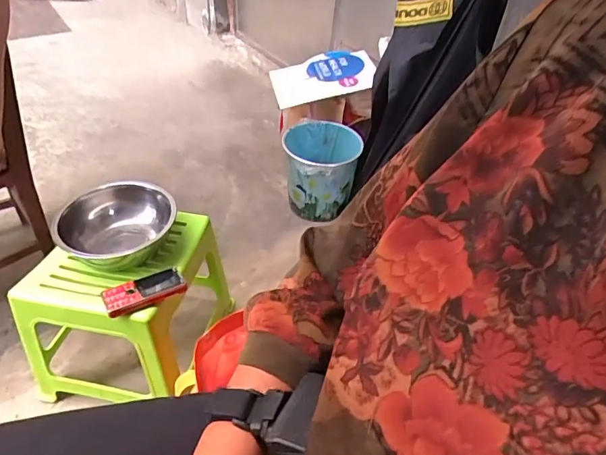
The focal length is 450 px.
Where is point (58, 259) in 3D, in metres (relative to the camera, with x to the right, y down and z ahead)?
(-0.426, 0.056, 0.791)

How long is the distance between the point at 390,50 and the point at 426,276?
0.839 m

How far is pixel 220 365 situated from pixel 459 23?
78.0 centimetres

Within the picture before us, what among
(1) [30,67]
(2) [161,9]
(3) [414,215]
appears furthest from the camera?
(2) [161,9]

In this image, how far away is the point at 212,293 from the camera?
1.099 meters

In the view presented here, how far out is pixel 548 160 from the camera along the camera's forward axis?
0.193m

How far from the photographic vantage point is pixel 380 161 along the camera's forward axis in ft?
3.759

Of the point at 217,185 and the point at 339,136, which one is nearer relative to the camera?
the point at 339,136

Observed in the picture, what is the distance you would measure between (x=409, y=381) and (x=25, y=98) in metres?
1.820

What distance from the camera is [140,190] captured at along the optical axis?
2.830ft

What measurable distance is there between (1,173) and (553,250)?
1048 mm

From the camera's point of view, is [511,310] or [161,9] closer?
[511,310]

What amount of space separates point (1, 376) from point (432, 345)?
1042 millimetres

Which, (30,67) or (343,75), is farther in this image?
(30,67)

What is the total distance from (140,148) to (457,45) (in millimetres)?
1019

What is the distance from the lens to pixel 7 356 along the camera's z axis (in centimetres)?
96.4

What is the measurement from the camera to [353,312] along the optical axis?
239 millimetres

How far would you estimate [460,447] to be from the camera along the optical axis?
0.601 feet

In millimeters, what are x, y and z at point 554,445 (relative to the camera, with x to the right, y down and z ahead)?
(91, 79, 165)

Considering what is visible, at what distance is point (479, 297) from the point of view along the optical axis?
19.7 centimetres

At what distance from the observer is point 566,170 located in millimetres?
188

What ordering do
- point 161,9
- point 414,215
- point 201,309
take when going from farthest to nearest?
point 161,9, point 201,309, point 414,215

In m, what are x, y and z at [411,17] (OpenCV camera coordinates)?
(0.220, -0.424, 0.915)
